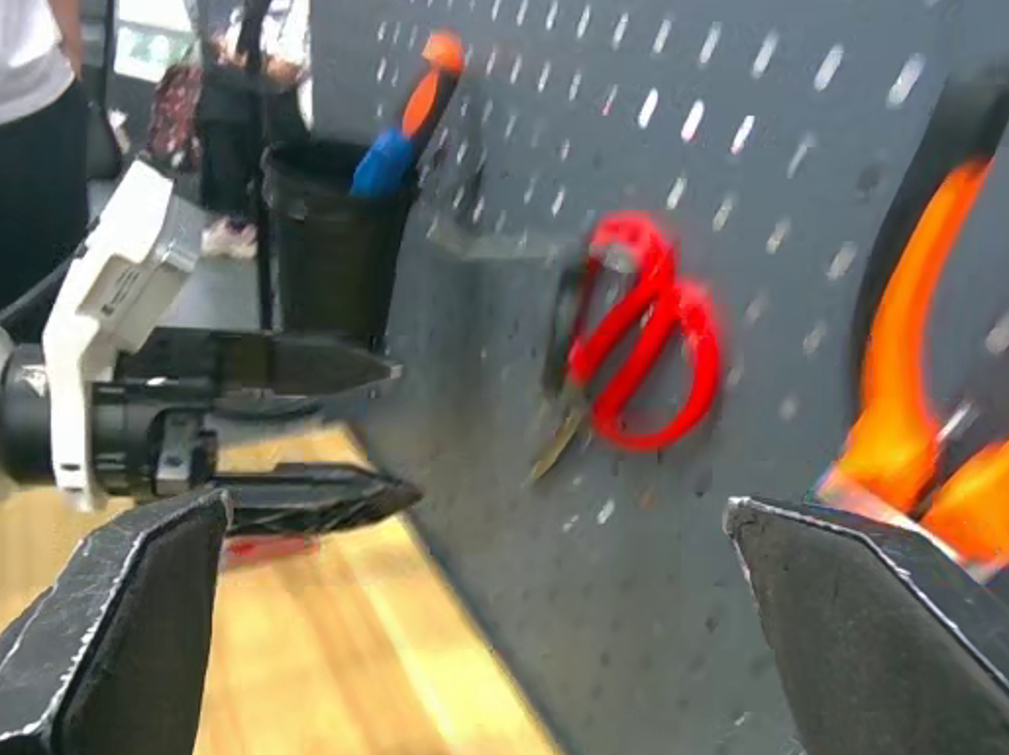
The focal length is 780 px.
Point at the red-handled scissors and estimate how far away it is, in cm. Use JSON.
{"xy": [662, 302], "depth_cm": 29.4}
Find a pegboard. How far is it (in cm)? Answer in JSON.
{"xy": [741, 100], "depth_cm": 25.3}
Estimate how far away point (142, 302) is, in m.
0.262
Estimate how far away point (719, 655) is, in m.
0.306
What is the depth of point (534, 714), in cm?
44.9
